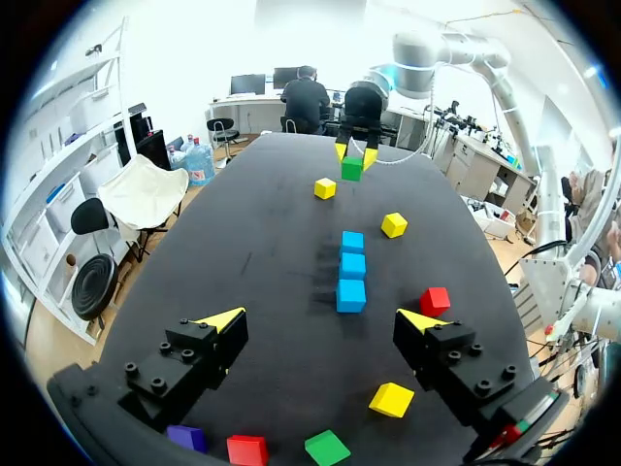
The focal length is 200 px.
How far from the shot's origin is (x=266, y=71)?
2230 millimetres

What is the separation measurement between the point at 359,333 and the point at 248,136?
133.79 inches

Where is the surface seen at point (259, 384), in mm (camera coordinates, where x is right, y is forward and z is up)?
(-63, 166, -154)

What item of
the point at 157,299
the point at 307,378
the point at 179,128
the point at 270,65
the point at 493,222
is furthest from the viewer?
the point at 270,65

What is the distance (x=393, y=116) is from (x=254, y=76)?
2.12m

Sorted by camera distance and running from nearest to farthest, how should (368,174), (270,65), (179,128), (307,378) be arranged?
1. (307,378)
2. (368,174)
3. (179,128)
4. (270,65)

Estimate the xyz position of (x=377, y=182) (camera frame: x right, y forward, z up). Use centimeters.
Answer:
(14.7, 49.1, 14.0)

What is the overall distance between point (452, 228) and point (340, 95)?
98.37 inches

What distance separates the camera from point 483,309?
24.3 cm

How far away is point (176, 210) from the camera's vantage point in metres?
1.12

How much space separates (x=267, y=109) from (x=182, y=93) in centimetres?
141.2

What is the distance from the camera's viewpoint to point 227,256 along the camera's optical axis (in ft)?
0.94

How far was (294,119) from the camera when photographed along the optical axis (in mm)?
1698

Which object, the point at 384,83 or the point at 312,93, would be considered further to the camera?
the point at 312,93

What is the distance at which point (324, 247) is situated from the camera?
0.32 m

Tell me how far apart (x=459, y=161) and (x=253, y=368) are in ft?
7.45

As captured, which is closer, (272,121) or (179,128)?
(179,128)

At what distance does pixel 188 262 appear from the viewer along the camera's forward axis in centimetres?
26.6

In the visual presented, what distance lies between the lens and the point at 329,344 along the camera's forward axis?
21.0cm

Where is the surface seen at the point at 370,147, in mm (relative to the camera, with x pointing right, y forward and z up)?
(84, 311, 151)

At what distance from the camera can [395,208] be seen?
16.30 inches

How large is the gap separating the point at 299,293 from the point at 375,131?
11.74 inches

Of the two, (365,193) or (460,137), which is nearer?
(365,193)
